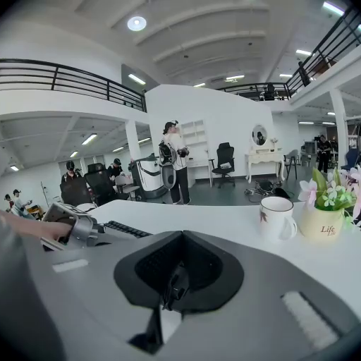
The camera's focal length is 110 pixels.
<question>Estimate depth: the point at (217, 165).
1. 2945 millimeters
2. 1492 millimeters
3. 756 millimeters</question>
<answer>1</answer>
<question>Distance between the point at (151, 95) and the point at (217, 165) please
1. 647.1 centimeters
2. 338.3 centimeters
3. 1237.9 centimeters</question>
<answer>2</answer>
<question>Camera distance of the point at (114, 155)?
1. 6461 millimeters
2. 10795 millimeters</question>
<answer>1</answer>
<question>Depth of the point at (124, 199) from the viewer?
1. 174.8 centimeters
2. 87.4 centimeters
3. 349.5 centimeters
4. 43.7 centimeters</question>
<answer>1</answer>
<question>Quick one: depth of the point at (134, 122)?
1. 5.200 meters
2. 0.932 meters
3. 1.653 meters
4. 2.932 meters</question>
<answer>4</answer>
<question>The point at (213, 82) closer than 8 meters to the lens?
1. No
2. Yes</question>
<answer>2</answer>
